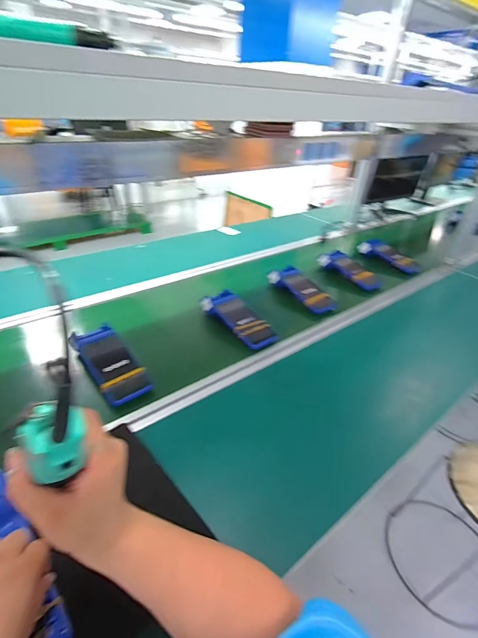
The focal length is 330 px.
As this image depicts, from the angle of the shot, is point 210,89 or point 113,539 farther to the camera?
point 210,89

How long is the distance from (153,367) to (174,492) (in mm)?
275

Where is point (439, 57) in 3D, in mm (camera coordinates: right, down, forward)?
(743, -968, 1209)

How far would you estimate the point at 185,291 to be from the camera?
0.985 meters

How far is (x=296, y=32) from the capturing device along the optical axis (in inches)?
81.20

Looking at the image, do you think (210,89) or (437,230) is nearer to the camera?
(210,89)

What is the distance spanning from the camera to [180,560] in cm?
29.7

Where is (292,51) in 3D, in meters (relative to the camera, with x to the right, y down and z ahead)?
(0.349, -1.745, 2.126)

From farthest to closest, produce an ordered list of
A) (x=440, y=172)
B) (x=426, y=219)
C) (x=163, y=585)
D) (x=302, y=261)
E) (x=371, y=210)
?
(x=426, y=219)
(x=440, y=172)
(x=371, y=210)
(x=302, y=261)
(x=163, y=585)

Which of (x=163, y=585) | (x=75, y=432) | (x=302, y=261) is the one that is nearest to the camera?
(x=75, y=432)

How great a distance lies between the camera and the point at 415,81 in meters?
0.964

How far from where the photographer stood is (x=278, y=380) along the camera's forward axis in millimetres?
687

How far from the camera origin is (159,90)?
3.570ft

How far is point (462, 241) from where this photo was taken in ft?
3.727

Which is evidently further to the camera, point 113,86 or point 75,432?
point 113,86

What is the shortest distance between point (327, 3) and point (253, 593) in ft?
9.052

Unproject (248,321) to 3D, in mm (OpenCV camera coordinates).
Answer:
(24, 5, 788)

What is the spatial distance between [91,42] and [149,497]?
0.577 meters

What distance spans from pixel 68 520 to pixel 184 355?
508mm

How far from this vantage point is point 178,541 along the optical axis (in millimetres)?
303

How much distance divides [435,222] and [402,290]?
1543 mm

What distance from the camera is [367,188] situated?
4.571ft

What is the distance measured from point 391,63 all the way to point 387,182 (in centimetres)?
89.4
